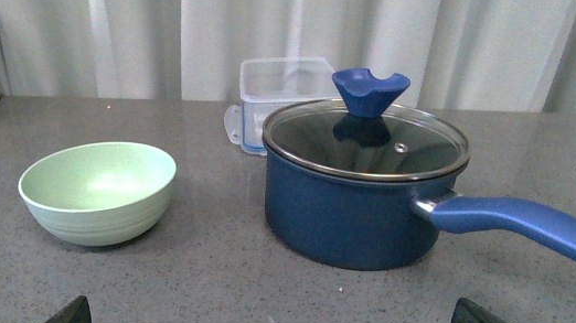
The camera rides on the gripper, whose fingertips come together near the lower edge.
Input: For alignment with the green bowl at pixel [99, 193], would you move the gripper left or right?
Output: Left
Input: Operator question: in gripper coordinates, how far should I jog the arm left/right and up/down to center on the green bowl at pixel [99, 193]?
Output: Left 13.3 cm, then down 13.0 cm
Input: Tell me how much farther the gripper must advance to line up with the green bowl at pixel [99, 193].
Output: Approx. 30.3 cm
